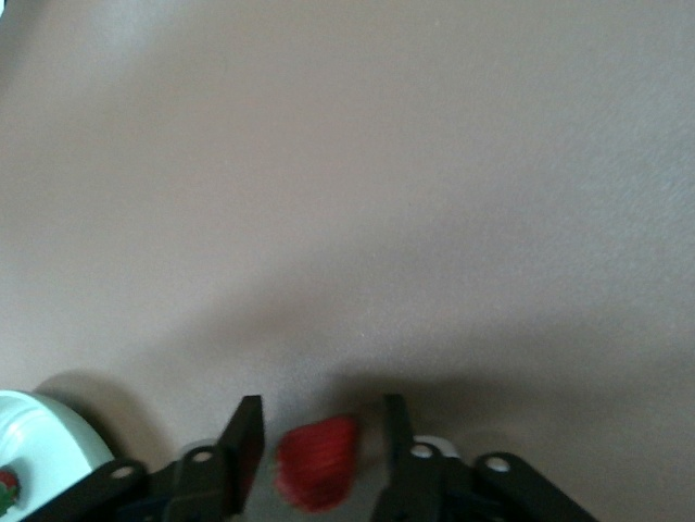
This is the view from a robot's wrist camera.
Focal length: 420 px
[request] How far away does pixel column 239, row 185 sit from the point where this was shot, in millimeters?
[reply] 194
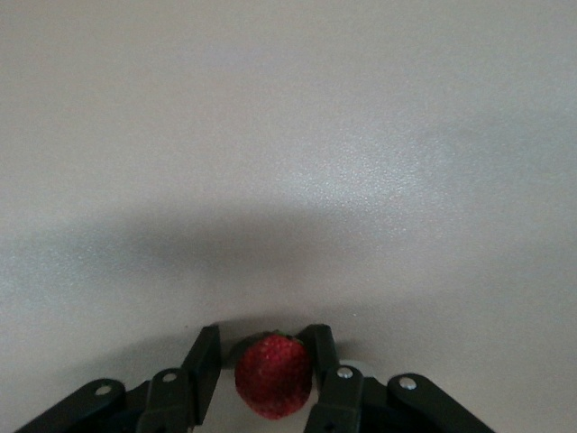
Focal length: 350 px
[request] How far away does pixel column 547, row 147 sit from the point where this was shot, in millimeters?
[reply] 152
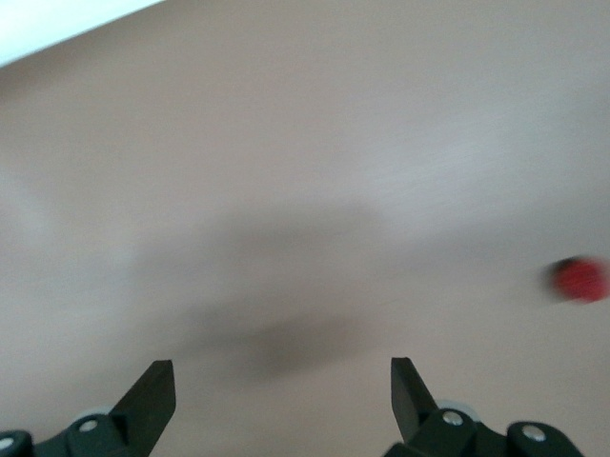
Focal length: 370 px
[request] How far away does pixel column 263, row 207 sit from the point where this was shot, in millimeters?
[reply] 287
